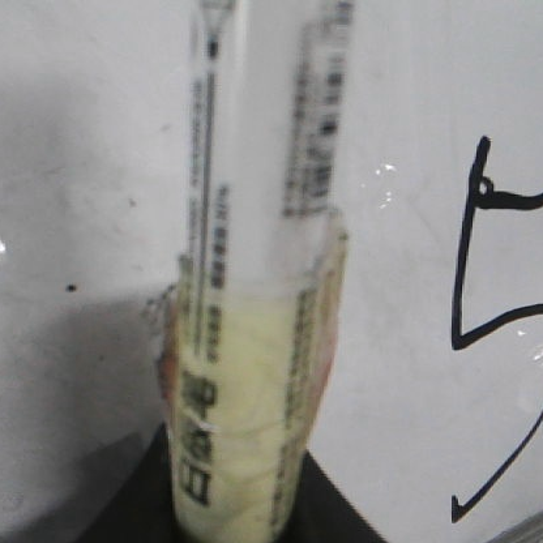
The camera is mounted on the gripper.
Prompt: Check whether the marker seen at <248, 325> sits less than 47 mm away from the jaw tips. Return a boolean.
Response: False

